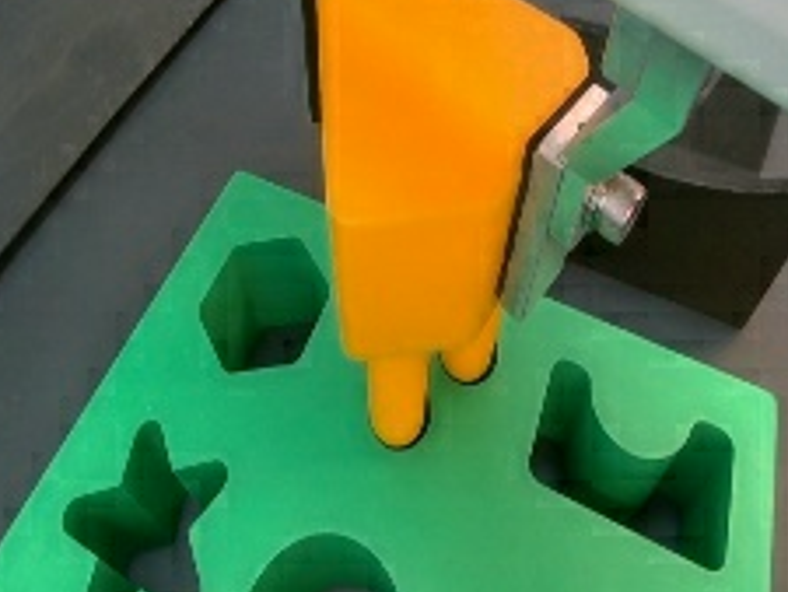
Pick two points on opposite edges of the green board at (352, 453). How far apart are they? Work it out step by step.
Physical span ≈ 24.8 cm
Opposite edges: (61, 453), (772, 453)
Apparent span = 772 - 61 = 711 px
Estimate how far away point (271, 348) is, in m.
0.27
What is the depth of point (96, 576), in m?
0.18
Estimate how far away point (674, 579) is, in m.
0.17
